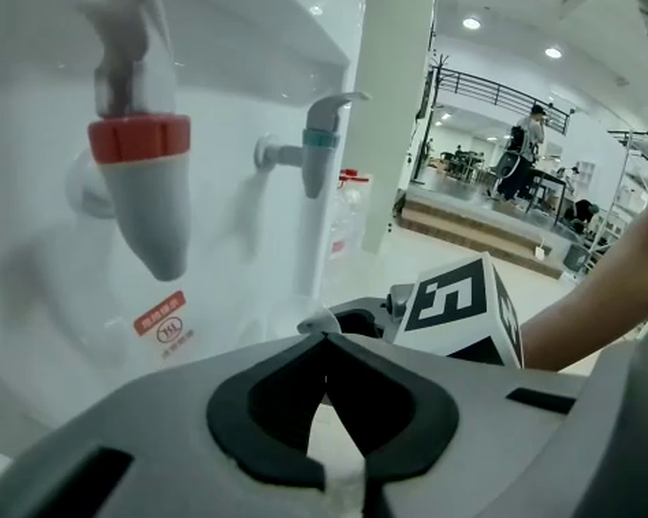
I'd like the distance from the camera to the red tap at (141, 179).
A) 2.1 centimetres B) 3.4 centimetres C) 5.5 centimetres
B
Tell me how far into the scene the blue tap at (320, 144) sits, measured from the camera.
A) 18.4 centimetres B) 11.4 centimetres
B
Range to the point at (268, 48)?
A) 47.2 centimetres B) 27.2 centimetres C) 9.0 centimetres D) 15.6 centimetres
C
